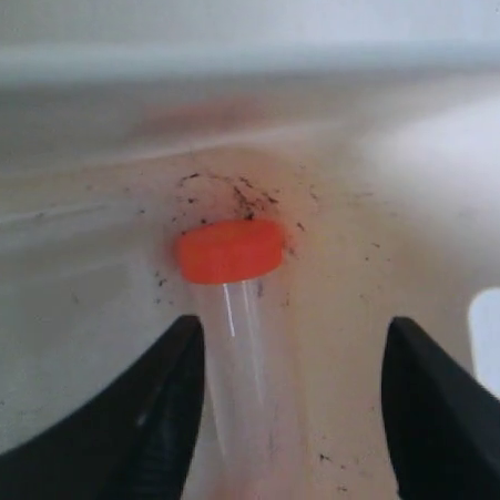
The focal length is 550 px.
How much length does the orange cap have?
It comes to about 0.037 m.
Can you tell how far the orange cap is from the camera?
Depth: 0.173 m.
